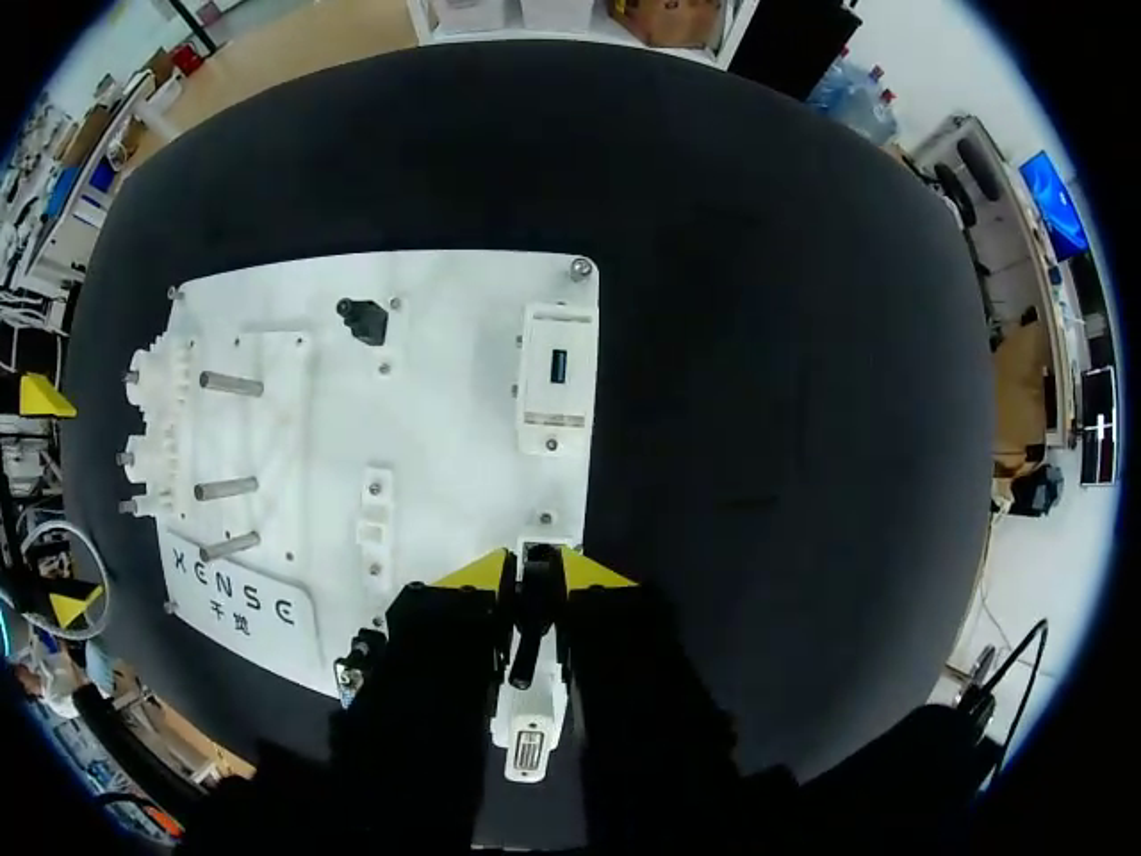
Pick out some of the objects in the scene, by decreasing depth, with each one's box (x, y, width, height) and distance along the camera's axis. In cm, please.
white plastic board: [125, 251, 474, 445]; 15.5 cm
white connector block: [515, 303, 84, 154]; 13.7 cm

